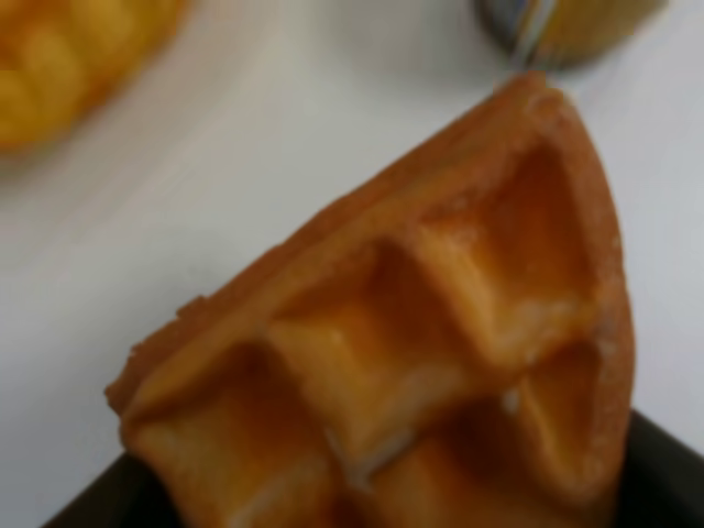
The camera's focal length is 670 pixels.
The photo places the spot at pixel (364, 24) at a depth of 23.5 centimeters.
In camera coordinates, the blurred basket seen at (61, 56) has a depth of 19.5 centimeters.
The spot at pixel (226, 77) is at a depth of 23.4 centimeters.
Measured from the camera, the spot at pixel (604, 135) is 22.8 centimeters away.
The camera is separated from the spot at pixel (111, 58) by 20.6 centimeters.
The distance between the lens and the spot at pixel (44, 231) is 22.5 centimeters.
